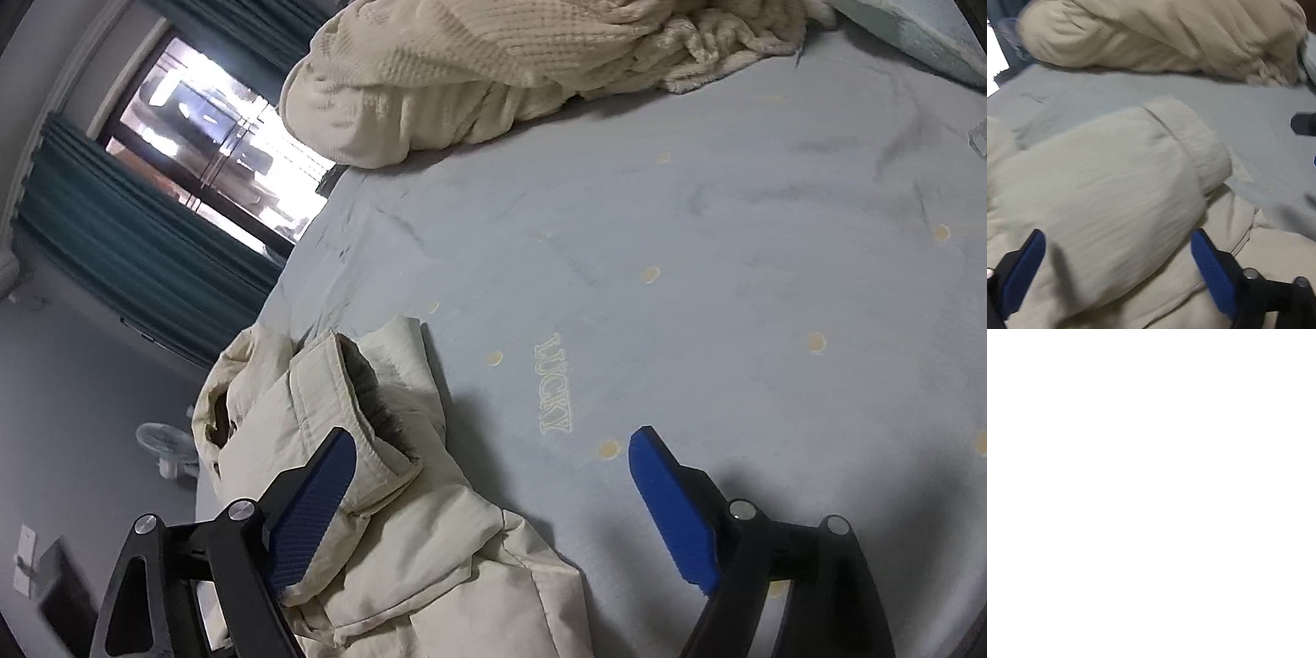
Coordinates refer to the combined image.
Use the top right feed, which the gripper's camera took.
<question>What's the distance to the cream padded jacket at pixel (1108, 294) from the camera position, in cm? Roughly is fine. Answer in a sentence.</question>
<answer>Measured from the camera, the cream padded jacket at pixel (1108, 294) is 12 cm away.</answer>
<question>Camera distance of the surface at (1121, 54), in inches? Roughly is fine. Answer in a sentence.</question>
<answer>The z-distance from the camera to the surface at (1121, 54) is 23 in.</answer>
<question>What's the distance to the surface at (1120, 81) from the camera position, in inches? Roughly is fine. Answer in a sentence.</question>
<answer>From where the picture was taken, the surface at (1120, 81) is about 22 in away.</answer>
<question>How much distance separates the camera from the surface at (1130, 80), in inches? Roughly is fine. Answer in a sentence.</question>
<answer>The surface at (1130, 80) appears at a camera distance of 22 in.</answer>
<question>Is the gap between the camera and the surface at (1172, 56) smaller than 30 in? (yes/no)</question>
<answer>yes</answer>
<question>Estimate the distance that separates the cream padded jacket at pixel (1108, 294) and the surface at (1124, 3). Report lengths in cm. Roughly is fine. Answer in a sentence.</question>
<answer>As the crow flies, the cream padded jacket at pixel (1108, 294) to the surface at (1124, 3) is 63 cm.</answer>
